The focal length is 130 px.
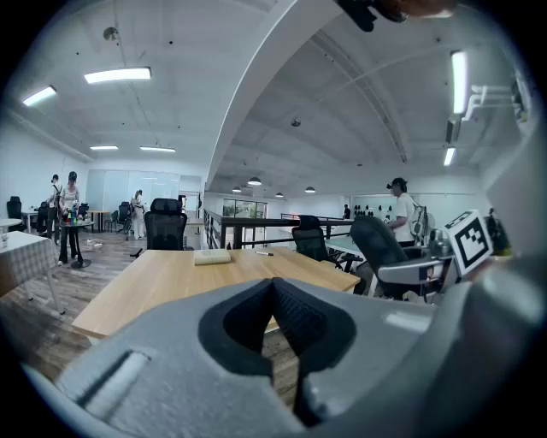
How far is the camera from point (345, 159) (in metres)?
4.966

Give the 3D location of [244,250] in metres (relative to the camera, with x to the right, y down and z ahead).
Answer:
(-0.245, 0.290, 1.060)

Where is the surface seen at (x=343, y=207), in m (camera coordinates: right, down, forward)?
(3.543, -0.442, 6.007)

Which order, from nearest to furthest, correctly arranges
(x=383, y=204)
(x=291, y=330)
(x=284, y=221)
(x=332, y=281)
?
(x=291, y=330) → (x=332, y=281) → (x=284, y=221) → (x=383, y=204)

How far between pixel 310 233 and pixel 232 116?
1614 millimetres

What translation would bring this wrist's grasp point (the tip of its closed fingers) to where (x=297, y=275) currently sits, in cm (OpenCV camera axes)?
(13.1, 27.8, 55.8)

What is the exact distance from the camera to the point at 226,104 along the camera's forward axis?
7.903 feet

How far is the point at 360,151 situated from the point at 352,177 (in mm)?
1540

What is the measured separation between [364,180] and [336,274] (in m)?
6.288

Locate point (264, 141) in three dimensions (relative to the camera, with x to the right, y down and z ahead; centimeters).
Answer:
(-29.2, -264.6, 418.3)

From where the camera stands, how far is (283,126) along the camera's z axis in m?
3.341

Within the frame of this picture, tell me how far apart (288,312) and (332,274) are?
2.469 ft

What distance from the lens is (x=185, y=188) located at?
457.1 centimetres

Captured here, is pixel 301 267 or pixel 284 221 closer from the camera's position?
pixel 301 267

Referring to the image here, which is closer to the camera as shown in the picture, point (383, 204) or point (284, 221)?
point (284, 221)

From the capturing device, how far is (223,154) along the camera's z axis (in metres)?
2.288

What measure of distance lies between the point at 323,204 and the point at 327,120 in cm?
425.3

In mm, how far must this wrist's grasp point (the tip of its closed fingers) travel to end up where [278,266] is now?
732

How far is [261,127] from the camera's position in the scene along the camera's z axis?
3437 mm

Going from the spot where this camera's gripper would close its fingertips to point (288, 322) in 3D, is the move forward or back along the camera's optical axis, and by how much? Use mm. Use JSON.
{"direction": "back", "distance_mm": 29}

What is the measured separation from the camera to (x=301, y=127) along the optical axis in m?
3.349

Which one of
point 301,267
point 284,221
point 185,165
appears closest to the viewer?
point 301,267

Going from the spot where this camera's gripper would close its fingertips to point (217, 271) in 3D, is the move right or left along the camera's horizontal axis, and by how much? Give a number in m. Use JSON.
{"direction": "left", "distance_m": 0.309}

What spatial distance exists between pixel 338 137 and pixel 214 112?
375.9cm

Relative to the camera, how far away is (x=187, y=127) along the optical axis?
9.864 feet

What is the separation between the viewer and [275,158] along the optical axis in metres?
5.460
